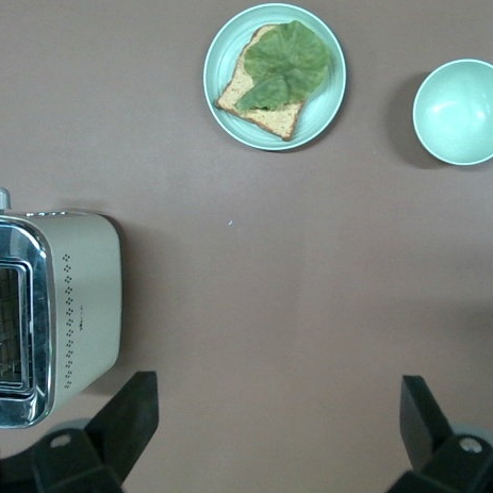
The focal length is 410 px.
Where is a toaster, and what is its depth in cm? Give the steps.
Position in the image: (40, 272)
Edges: (41, 212), (41, 421)
Size in the image = 421 - 212 = 209 px
Real size ~ 24.7 cm
Depth = focal length * real size / size in the image = 410 * 24.7 / 209 = 48.5 cm
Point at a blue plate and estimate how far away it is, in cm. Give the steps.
Position in the image: (322, 104)
Edges: (274, 3), (274, 149)
Size in the image = 149 - 3 = 146 px
Real size ~ 19.8 cm
Depth = focal length * real size / size in the image = 410 * 19.8 / 146 = 55.6 cm
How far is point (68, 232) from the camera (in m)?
0.503
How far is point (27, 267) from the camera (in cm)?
45.3
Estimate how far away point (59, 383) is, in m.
0.481
